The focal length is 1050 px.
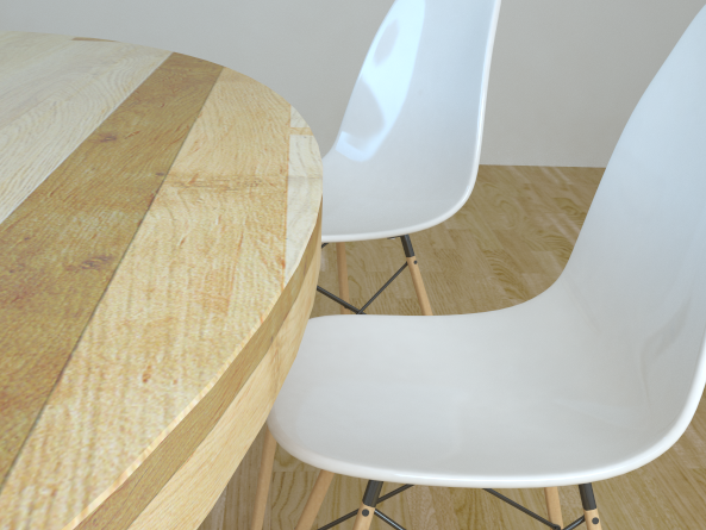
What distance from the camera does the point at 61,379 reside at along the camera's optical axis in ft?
1.69

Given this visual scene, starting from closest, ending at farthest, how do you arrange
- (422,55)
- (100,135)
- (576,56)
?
(100,135), (422,55), (576,56)

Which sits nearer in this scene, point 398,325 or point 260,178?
point 260,178

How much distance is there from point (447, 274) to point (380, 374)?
5.96 feet

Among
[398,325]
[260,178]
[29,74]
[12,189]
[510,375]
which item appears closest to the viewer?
[12,189]

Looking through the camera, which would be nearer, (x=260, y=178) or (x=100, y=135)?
(x=260, y=178)

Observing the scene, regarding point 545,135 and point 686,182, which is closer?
point 686,182

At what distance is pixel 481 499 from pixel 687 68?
940mm

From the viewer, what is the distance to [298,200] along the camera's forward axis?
2.79ft

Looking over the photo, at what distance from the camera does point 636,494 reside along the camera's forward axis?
6.12 ft

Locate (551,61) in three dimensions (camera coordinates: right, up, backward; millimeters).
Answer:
(830, 850, -4312)

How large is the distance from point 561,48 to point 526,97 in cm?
25

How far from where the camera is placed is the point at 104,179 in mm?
897

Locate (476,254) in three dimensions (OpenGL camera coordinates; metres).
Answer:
(0.38, 0.03, -3.20)

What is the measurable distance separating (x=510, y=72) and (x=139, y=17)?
1516 millimetres

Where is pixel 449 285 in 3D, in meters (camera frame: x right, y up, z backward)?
(0.27, -0.06, -2.92)

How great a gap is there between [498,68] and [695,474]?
2.66 m

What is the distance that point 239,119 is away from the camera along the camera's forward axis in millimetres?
1188

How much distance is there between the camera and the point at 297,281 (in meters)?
0.70

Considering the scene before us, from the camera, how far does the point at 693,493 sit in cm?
187

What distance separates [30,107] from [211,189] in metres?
0.43

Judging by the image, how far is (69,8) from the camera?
13.6 feet

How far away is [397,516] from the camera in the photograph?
1788 millimetres
